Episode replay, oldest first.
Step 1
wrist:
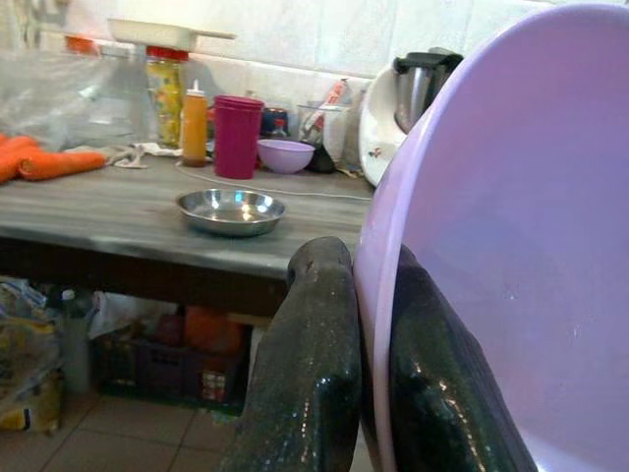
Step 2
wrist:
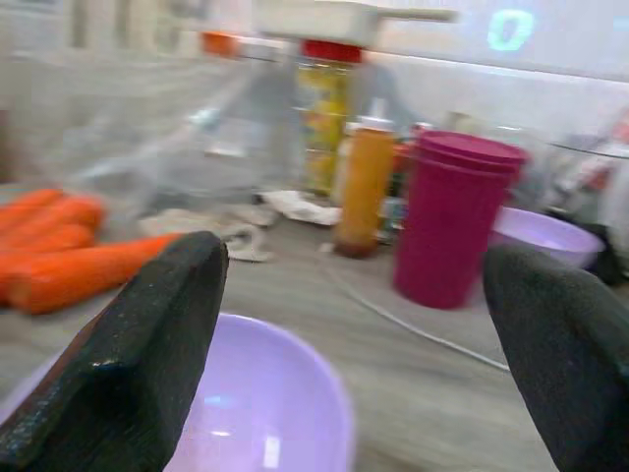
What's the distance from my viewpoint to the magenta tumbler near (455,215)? 13.8 inches
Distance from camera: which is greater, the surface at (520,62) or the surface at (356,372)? the surface at (520,62)
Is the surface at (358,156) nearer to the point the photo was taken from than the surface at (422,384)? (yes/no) no
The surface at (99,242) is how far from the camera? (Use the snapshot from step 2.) 16.3 inches
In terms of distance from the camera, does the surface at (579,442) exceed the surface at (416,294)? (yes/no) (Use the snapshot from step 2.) no
